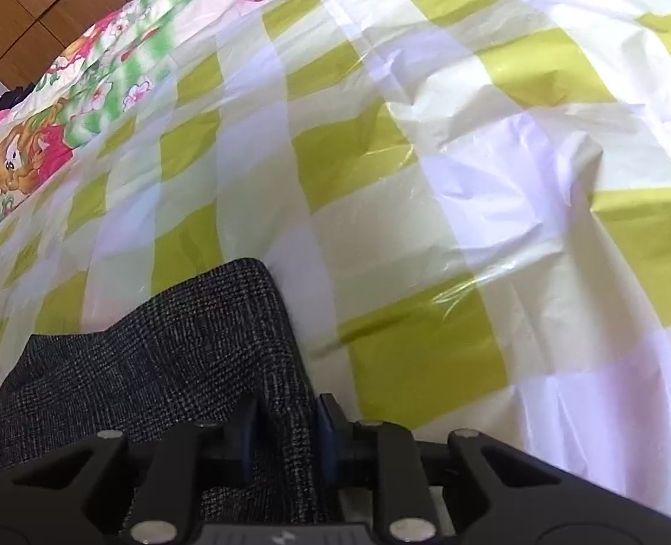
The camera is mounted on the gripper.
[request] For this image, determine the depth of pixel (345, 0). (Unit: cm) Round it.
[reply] About 31 centimeters.
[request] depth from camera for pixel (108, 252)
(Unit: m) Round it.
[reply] I'd say 0.27 meters.
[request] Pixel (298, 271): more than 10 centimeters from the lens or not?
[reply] yes
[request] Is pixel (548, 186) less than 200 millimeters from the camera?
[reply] yes
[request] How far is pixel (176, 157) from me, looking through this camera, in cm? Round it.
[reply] It's about 30 centimeters away.
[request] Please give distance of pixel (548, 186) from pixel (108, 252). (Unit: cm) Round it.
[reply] 26 centimeters
